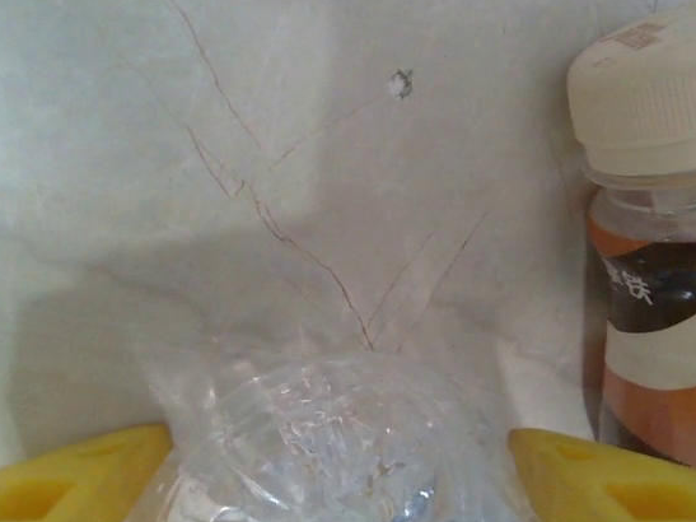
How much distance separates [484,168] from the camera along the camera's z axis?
0.093m

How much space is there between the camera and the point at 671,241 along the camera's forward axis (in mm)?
79

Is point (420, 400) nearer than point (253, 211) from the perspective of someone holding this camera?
No

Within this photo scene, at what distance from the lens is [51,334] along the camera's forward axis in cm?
7.5

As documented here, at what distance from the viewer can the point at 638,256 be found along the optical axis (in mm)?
84

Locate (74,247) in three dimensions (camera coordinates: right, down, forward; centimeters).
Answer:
(-4.0, -0.2, 7.1)

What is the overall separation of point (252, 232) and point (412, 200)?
0.095 feet

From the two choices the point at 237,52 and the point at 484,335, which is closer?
the point at 237,52

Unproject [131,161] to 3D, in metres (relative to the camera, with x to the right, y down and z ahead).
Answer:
(-0.031, -0.014, 0.070)

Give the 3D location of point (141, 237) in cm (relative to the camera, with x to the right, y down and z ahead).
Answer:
(-3.1, -0.4, 7.4)

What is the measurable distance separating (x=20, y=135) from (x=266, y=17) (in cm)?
3.6

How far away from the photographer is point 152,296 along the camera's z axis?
78 mm

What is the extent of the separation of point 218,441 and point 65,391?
0.090ft

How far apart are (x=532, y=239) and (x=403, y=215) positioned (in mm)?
32

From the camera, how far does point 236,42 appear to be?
69mm

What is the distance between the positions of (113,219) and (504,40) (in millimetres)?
69

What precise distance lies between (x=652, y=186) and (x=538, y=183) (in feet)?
0.080

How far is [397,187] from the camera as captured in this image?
8.8cm

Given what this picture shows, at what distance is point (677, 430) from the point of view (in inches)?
3.60

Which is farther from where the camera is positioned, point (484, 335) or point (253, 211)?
point (484, 335)

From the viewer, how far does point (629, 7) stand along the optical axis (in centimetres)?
9.1
